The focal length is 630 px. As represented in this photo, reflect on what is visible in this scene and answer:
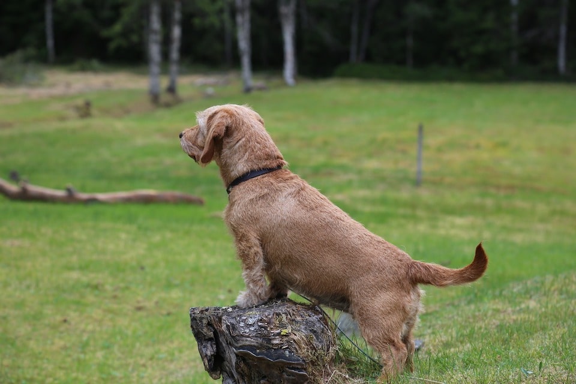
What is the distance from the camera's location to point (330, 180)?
21.6 metres

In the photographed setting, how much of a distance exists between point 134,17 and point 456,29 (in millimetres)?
28429

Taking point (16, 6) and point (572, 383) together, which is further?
point (16, 6)

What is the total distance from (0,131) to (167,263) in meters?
18.3

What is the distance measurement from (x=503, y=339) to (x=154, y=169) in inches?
706

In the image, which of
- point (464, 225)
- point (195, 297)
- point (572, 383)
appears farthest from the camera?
point (464, 225)

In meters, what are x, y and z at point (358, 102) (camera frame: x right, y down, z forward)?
(4.46, -5.64, 39.81)

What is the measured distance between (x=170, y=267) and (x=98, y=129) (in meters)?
18.1

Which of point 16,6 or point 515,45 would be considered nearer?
point 515,45

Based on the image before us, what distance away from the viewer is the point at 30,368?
7.99 m

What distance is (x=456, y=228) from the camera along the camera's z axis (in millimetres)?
16281

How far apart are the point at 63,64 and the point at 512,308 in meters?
61.2

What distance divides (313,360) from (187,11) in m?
38.6

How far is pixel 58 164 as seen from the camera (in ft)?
74.1

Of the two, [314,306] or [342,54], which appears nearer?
[314,306]

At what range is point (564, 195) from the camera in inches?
811

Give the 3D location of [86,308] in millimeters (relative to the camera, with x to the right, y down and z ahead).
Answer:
(-3225, 1864, 10047)

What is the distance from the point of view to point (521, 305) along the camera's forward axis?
8203 millimetres

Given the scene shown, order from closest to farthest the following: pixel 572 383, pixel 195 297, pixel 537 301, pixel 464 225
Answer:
pixel 572 383, pixel 537 301, pixel 195 297, pixel 464 225

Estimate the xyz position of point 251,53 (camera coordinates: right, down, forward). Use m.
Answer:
(-3.89, -14.88, 67.38)

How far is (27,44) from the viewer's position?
65500mm

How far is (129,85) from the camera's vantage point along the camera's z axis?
45.5 metres

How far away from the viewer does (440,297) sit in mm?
10742
